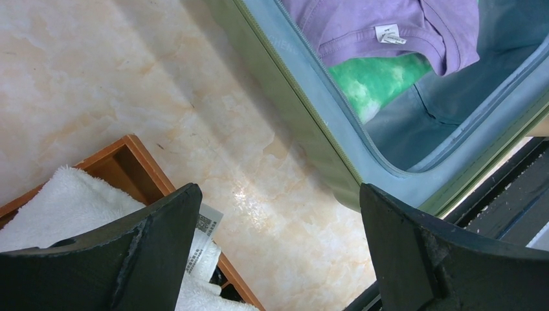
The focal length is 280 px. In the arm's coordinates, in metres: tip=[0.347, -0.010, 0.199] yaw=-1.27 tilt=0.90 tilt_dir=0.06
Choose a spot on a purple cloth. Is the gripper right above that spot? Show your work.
Purple cloth: pixel (437, 23)
Going straight down, the gripper lands at: (233, 171)
Offset right in the image ~ 0.224 m
Offset up in the image ~ 0.173 m
Image right, in the arm's axes = (cos(yaw), sin(yaw)) = (cos(-1.27), sin(-1.27)) = (0.296, -0.955)
Image up, in the arm's axes = (-sin(yaw), cos(yaw)) = (0.955, 0.296)
Move = offset right * image right + offset up * image up = 0.224 * (0.296, -0.955) + 0.173 * (0.955, 0.296) = (0.232, -0.163) m
Goal = tip + move = (0.347, -0.010) + (0.232, -0.163) = (0.579, -0.173) m
Distance to move = sqrt(0.232**2 + (-0.163)**2) = 0.284 m
Lined up (within 0.02 m)? 0.284 >= 0.02, so no
